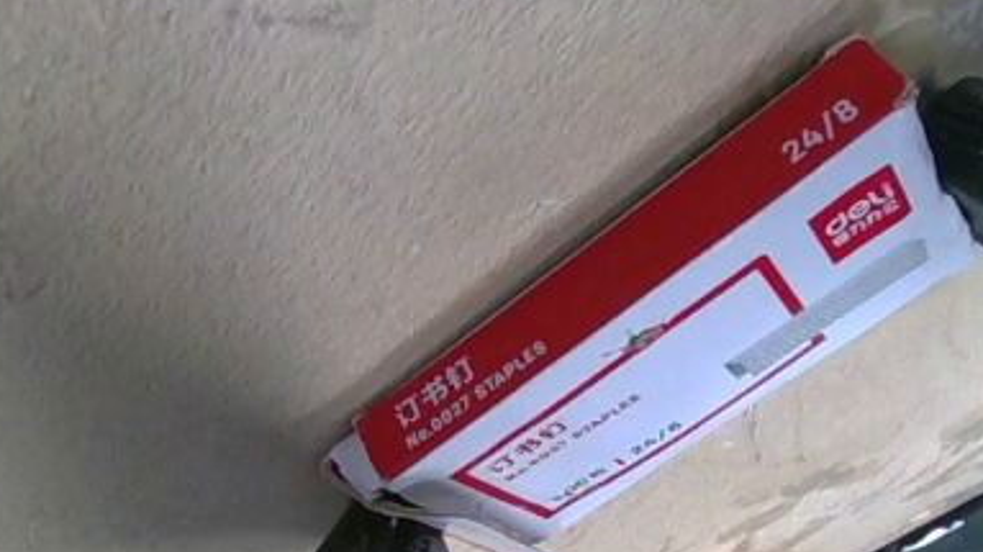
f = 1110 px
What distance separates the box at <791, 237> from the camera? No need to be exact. 12 cm
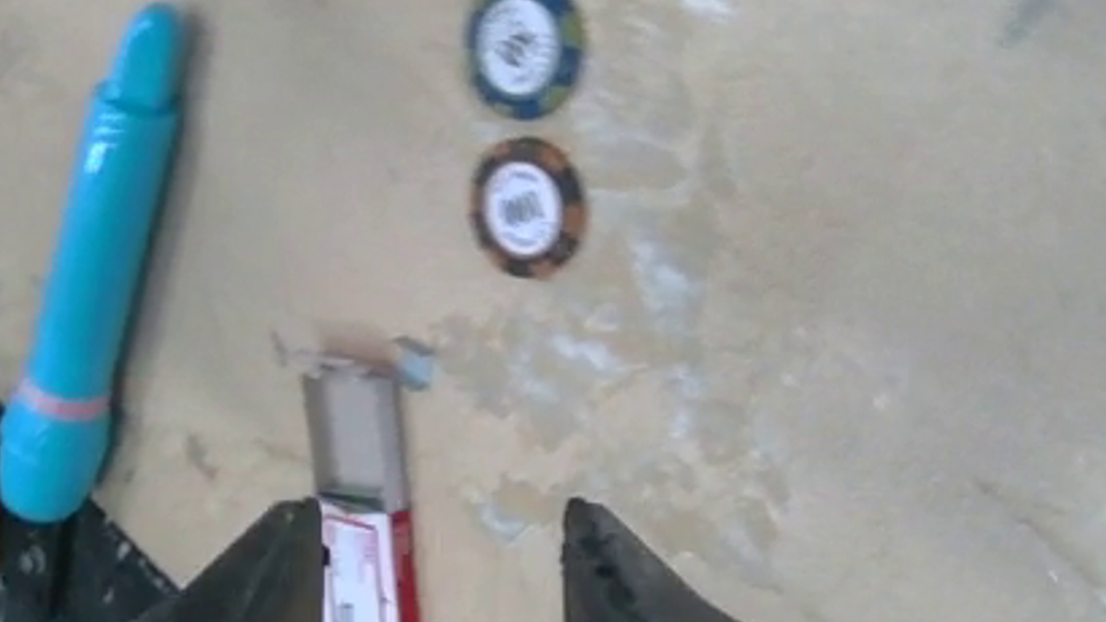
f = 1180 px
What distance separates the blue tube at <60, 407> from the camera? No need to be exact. 48 cm
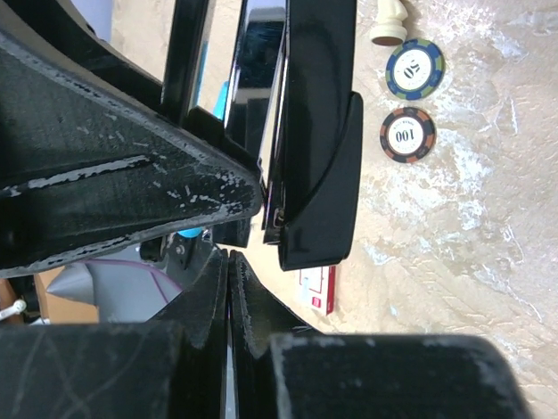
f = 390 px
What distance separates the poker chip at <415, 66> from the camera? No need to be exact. 26 cm
